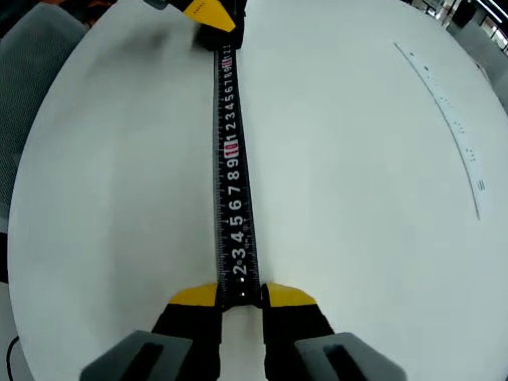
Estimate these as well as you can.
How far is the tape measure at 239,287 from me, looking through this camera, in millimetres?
About 110 mm.
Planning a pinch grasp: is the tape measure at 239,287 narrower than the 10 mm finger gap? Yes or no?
No.
